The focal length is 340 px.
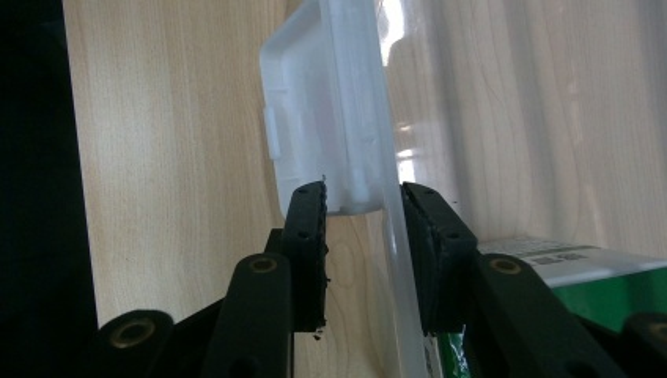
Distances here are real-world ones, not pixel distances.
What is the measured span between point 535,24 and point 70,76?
0.856 ft

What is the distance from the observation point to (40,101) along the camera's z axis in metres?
0.210

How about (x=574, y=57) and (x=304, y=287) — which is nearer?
(x=304, y=287)

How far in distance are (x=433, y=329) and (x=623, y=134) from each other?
0.603 ft

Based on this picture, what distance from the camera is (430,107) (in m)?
0.184

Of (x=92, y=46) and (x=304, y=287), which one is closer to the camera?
(x=304, y=287)

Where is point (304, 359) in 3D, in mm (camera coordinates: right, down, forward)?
(-15, 89, 177)

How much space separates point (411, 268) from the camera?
3.36 inches

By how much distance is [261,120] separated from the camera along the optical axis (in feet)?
0.595

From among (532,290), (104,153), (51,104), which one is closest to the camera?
(532,290)

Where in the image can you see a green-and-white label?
(587, 279)

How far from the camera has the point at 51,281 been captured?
203 mm

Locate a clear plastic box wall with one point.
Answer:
[398,260]

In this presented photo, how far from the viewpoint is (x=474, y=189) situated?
0.182 metres

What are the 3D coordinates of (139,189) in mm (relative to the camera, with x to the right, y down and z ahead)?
(-101, 1, 178)

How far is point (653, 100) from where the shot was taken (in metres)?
0.187

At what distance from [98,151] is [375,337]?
0.175m

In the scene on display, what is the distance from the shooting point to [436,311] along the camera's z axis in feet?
0.252

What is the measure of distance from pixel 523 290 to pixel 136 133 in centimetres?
18.8
